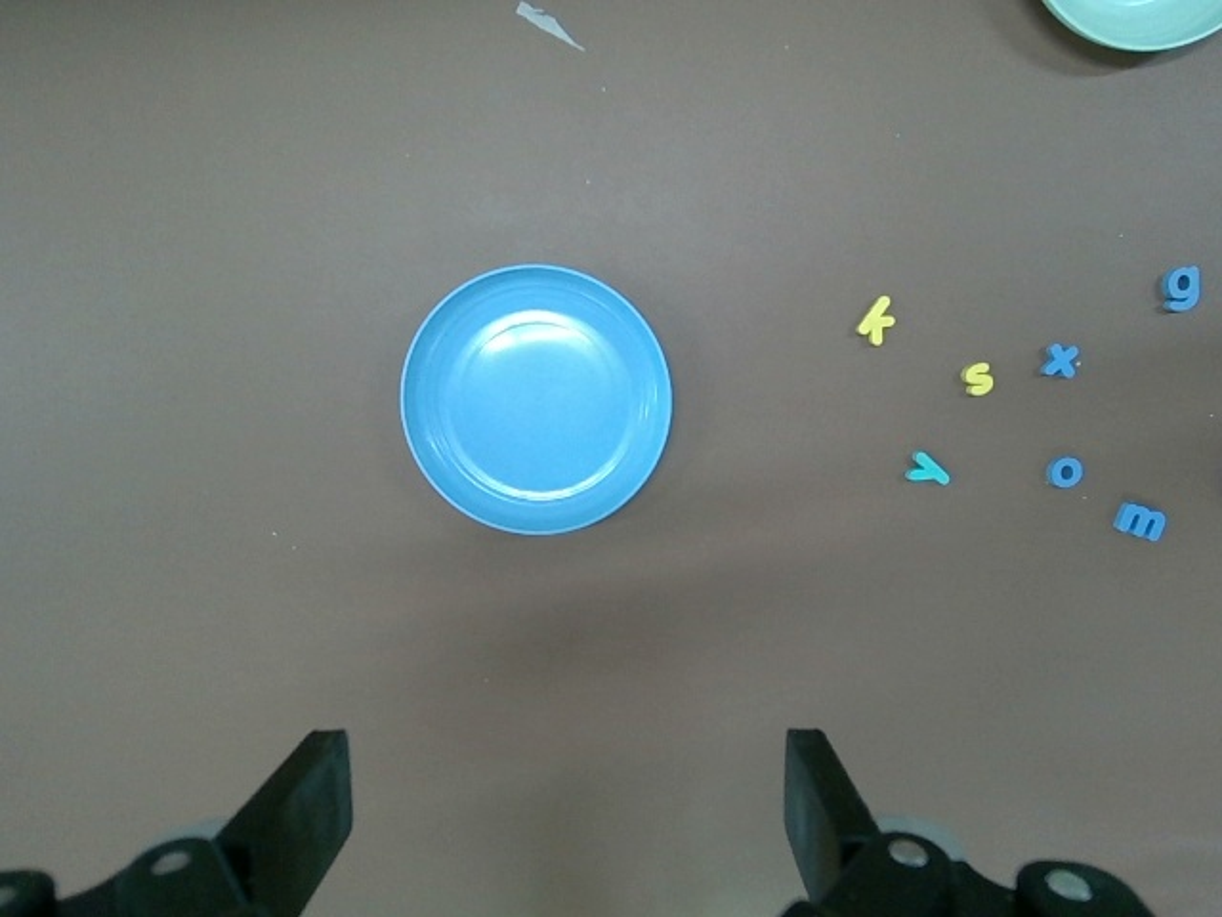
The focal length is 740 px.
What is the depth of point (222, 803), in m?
0.607
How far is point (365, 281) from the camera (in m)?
0.548
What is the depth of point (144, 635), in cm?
58.3
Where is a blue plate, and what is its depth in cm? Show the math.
Pixel: (537, 381)
Edge pixels: (401, 400), (671, 400)
Size in the image = 671 - 401 = 270 px
Actual size ≈ 19.7 cm
Distance from the camera = focal length × actual size / size in the image = 740 × 19.7 / 270 = 54.0 cm
